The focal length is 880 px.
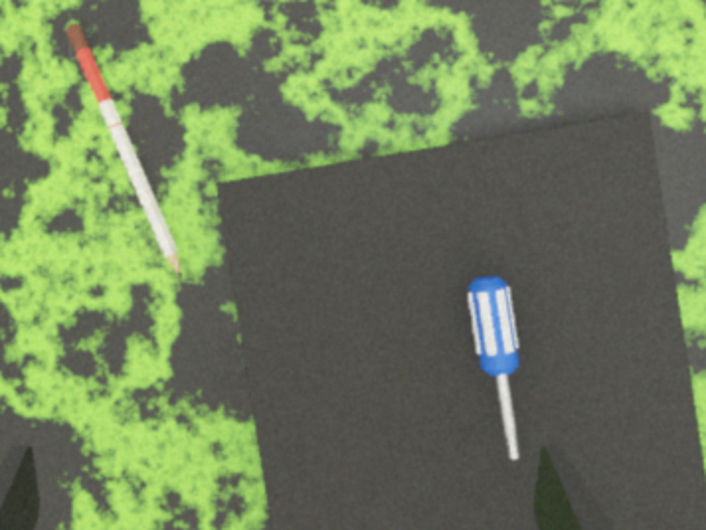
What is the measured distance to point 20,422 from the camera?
18.06 inches

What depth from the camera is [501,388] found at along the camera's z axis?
1.319ft

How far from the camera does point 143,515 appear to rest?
1.501 ft

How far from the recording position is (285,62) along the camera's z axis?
427 mm

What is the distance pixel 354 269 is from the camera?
41.3cm
